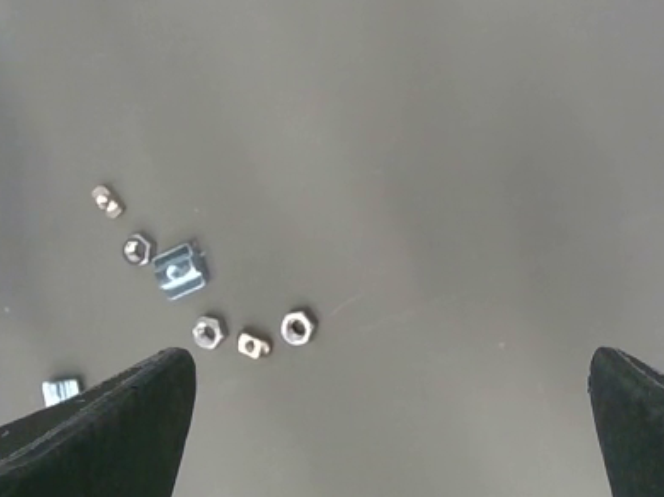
If the hex nut near (140,249) were in the middle of the frame, which direction, right or left, would the camera turn to put the small nut near (298,324) there instead?
Answer:
right
Which is horizontally closer to the image's left edge, the small nut near (298,324) or the hex nut near (140,249)?
Answer:
the hex nut
